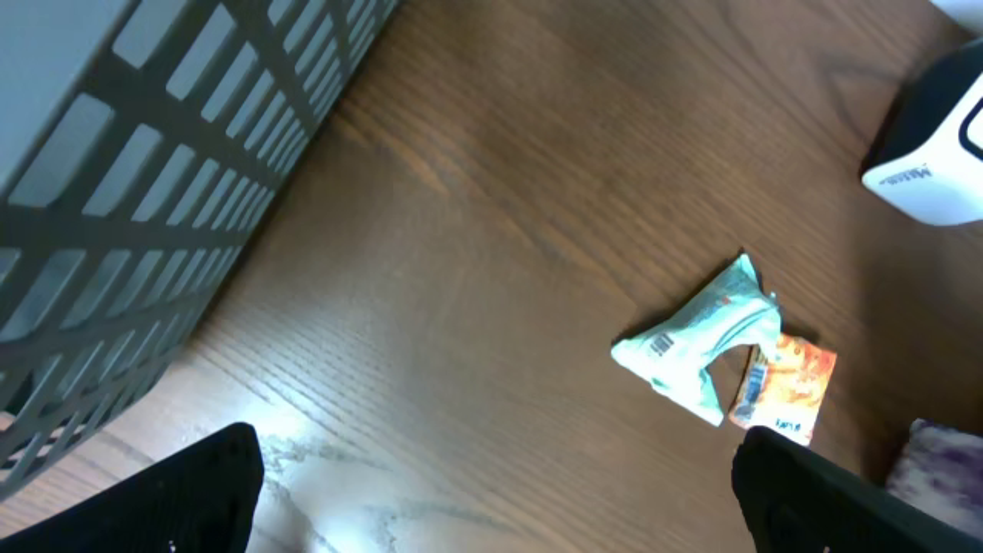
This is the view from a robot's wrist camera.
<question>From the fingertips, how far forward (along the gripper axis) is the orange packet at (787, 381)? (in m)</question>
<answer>About 0.220 metres along the axis.</answer>
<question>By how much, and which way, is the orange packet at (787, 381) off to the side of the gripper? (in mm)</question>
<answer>About 213 millimetres to the right, I think.</answer>
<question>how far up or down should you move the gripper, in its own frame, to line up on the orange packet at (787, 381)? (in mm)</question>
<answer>It's 155 millimetres down.</answer>
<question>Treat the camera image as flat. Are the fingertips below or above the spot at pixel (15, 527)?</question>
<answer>The fingertips appear above the spot at pixel (15, 527) in the camera image.</answer>
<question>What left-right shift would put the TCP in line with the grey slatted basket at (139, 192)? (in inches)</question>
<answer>4.2 inches to the left or so.</answer>
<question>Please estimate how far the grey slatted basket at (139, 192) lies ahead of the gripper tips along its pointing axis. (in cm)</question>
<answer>Around 7.3 centimetres forward.</answer>
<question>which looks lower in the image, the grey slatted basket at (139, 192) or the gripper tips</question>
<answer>The gripper tips are lower in the image.</answer>
